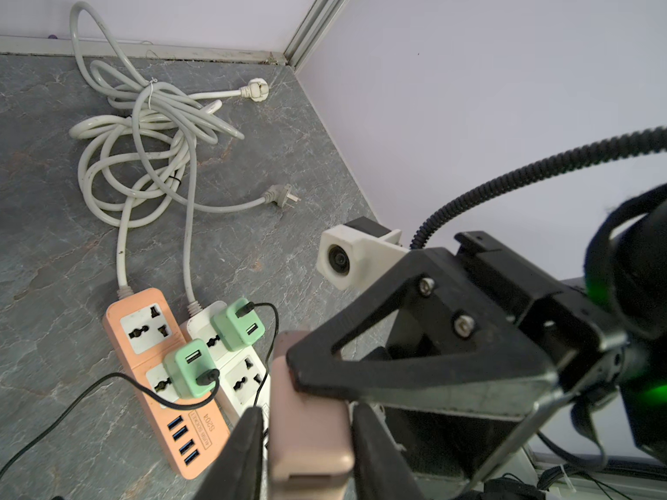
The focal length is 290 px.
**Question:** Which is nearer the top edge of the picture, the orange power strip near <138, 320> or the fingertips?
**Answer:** the orange power strip near <138, 320>

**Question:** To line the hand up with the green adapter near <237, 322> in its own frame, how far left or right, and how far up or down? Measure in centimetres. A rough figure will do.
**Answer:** 6 centimeters to the left and 9 centimeters down

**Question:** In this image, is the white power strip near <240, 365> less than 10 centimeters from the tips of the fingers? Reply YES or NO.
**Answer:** NO

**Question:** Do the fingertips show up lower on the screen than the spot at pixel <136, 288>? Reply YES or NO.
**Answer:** YES

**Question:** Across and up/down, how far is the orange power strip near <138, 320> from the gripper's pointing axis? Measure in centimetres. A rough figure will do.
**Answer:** 15 centimeters to the left and 8 centimeters down

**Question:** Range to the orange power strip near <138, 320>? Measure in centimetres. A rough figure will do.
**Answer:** about 27 centimeters

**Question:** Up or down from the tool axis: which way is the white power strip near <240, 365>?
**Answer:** down

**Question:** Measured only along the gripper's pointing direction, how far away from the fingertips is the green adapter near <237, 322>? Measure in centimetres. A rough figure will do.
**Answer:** about 15 centimeters

